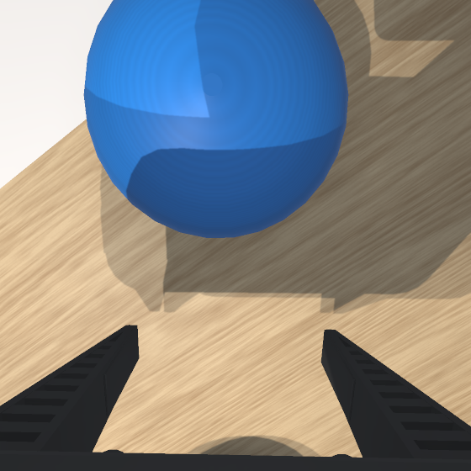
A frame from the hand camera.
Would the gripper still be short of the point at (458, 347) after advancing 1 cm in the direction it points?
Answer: yes
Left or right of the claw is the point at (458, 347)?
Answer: right
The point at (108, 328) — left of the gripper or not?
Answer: yes
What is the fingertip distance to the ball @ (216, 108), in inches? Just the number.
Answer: 3.4
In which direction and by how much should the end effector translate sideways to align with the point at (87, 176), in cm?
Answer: left 5.7
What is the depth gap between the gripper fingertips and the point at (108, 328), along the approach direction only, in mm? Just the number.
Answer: 21
